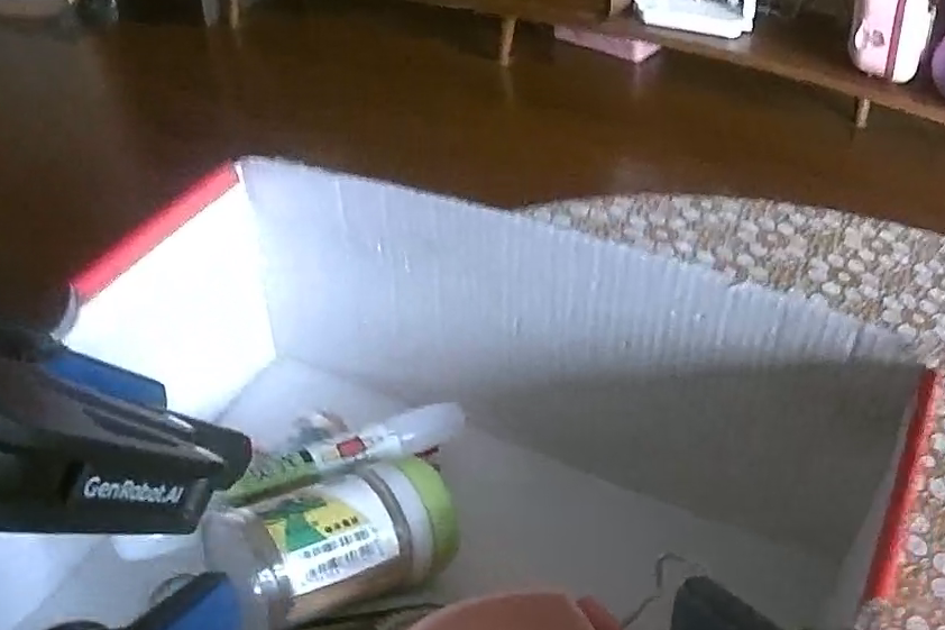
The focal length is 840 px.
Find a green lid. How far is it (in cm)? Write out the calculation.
Location: (418, 469)
Opposite edges: (413, 457), (449, 560)
Size in the image = √((449 − 413)² + (560 − 457)²) = 109 px
Physical size ≈ 3.7 cm
Distance = focal length × physical size ÷ size in the image = 840 × 3.7 ÷ 109 = 28.5 cm
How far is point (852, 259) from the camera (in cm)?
43.2
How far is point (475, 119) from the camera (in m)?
1.621
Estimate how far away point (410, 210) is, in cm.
30.0
